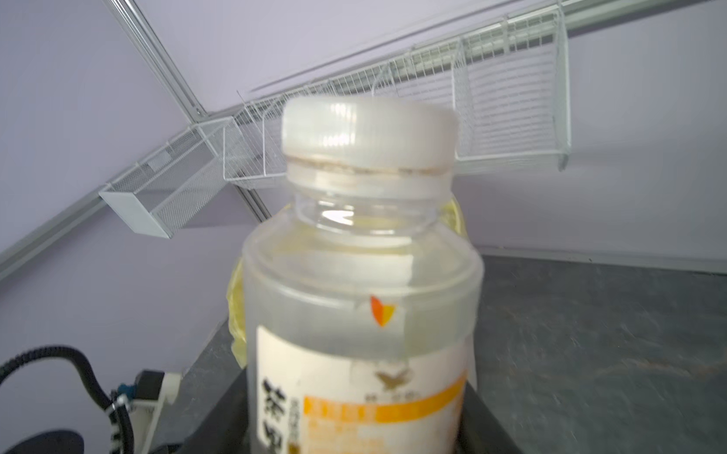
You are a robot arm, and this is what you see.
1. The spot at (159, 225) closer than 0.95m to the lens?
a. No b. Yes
b
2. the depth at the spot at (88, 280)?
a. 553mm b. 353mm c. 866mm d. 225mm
a
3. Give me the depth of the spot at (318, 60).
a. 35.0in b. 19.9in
b
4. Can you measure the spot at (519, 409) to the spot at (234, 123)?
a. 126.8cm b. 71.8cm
b
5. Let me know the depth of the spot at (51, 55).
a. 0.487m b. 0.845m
a
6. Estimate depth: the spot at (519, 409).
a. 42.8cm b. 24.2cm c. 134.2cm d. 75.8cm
a
